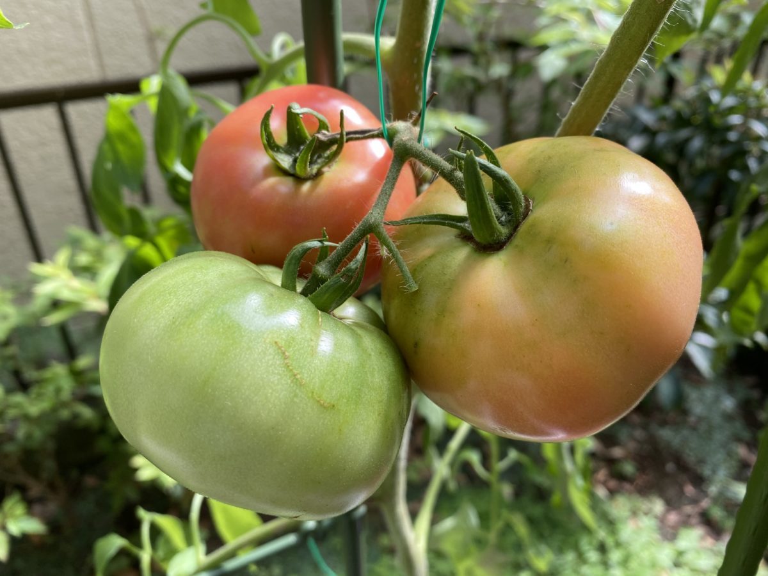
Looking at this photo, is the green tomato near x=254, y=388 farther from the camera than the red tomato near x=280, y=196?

No

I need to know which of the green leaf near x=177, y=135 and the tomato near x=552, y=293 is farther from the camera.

green leaf

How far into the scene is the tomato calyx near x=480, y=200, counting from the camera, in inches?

7.2

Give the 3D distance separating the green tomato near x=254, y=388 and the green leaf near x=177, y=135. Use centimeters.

19.2

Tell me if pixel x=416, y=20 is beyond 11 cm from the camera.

Yes

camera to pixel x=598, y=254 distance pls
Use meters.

0.180

